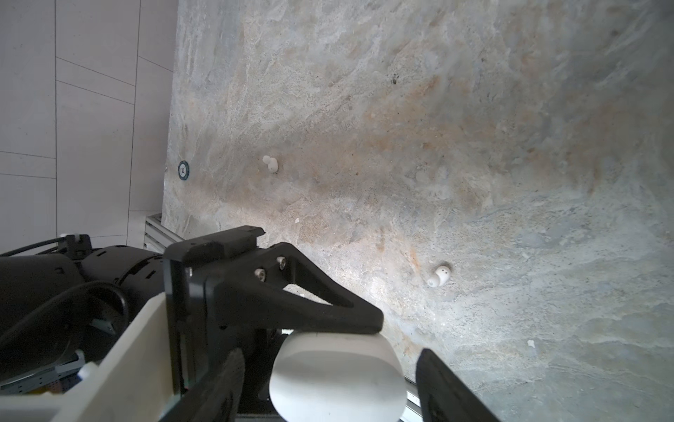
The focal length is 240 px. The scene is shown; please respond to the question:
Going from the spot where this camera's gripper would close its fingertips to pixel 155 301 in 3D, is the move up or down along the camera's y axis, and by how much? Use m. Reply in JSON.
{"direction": "up", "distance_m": 0.018}

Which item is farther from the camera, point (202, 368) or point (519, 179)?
point (519, 179)

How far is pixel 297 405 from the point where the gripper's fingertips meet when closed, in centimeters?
2.5

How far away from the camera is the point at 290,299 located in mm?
107

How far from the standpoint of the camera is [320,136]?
1.120 ft

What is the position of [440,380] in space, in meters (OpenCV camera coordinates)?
(0.037, 0.045, 0.075)

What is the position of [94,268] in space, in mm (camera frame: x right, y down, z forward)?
(-155, 25, 159)

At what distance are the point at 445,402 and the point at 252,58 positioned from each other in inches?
19.22

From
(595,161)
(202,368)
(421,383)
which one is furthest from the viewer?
(595,161)

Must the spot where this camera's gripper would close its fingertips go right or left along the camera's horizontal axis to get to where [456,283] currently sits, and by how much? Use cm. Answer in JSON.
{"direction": "right", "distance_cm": 14.7}

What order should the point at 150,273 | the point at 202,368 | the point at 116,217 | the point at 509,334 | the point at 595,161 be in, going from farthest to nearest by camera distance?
the point at 116,217, the point at 509,334, the point at 595,161, the point at 150,273, the point at 202,368

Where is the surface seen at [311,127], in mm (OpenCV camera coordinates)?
(-20, -139, 348)

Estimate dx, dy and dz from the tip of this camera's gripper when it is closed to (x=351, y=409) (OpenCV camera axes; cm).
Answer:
(1.3, 2.1, 0.6)

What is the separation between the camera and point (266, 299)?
10.4 cm

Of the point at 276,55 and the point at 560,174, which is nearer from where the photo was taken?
the point at 560,174

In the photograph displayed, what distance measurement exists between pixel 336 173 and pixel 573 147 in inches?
9.33

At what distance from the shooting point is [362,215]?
0.314m

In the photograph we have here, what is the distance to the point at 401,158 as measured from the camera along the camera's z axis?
28.4 centimetres

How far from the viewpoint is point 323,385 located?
0.324 ft

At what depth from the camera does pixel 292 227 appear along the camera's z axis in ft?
1.239

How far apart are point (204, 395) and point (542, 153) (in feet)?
0.986

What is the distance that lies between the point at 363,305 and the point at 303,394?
45mm

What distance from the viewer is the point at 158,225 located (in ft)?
1.982

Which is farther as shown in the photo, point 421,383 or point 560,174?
point 560,174

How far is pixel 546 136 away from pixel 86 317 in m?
0.382

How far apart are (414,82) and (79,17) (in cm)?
63.2

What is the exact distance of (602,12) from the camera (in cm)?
19.4
